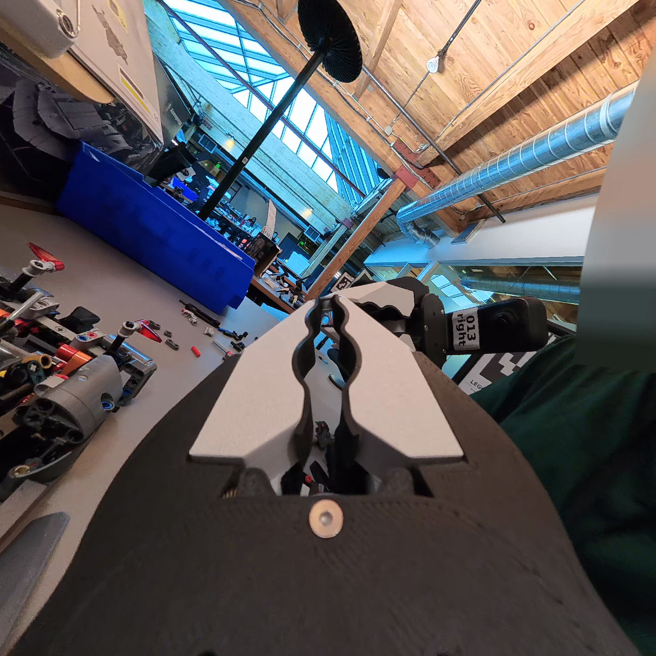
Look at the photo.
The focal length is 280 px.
**Let me check the distance from the surface at column 468, row 83 to the surface at column 324, row 271. In feet, please.**
8.7

**How much more distant than the surface at column 388, row 322 is the surface at column 423, row 274 (feet)?**
14.0

**Please tell me the depth of the surface at column 324, row 271 as seen from the camera. In feet, please.**
14.0

**camera distance: the surface at column 468, row 83 less than the surface at column 175, row 534? Reply YES or NO.**
NO

**What is the distance between the camera and the surface at column 277, row 9 (feet)?**
11.4

